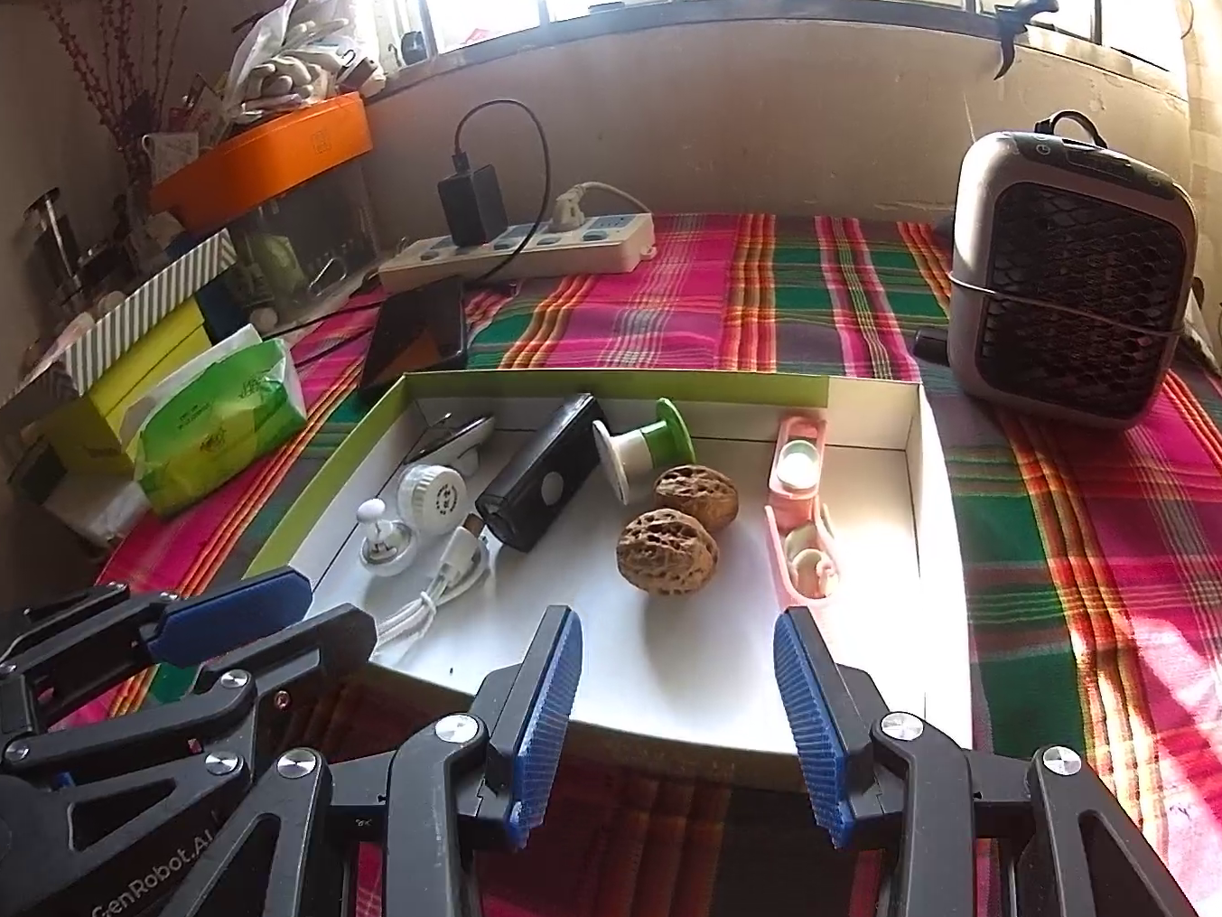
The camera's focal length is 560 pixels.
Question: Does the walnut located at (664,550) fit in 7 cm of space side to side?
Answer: yes

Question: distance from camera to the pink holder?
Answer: approximately 17.1 cm

